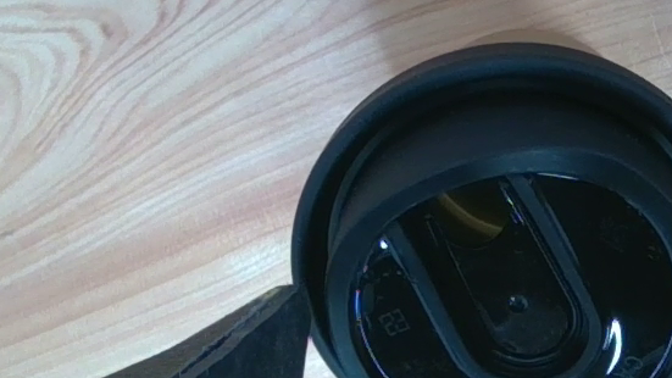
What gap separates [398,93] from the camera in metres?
0.143

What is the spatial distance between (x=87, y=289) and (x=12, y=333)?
36 millimetres

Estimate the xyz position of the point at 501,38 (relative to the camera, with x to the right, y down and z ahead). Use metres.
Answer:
(0.048, -0.043, 0.224)

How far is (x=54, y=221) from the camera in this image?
28.4 centimetres

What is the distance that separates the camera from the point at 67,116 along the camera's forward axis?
267 millimetres

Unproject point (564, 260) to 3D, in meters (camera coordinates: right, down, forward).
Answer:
(0.039, 0.012, 0.131)

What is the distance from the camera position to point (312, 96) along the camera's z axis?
0.245m

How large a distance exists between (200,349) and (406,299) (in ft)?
0.133

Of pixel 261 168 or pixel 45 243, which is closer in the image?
pixel 261 168

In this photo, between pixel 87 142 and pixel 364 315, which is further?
pixel 87 142

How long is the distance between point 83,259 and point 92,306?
19 mm

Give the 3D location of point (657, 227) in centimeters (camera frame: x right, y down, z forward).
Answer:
(5.3, 0.6, 12.4)

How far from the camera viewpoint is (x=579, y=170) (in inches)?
4.79

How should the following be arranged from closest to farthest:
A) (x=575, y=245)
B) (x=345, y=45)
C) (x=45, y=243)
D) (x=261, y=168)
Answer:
1. (x=575, y=245)
2. (x=345, y=45)
3. (x=261, y=168)
4. (x=45, y=243)

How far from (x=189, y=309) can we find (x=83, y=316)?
0.038 m

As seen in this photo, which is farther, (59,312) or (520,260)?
(59,312)

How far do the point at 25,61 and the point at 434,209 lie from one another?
0.562 ft

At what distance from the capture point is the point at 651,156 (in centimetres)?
12.6

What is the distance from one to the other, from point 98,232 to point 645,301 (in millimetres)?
197

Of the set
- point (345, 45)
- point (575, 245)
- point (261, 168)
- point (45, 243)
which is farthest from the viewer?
point (45, 243)

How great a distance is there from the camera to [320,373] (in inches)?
11.26

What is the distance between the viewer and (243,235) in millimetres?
270

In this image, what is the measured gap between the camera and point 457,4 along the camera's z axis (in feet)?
0.734
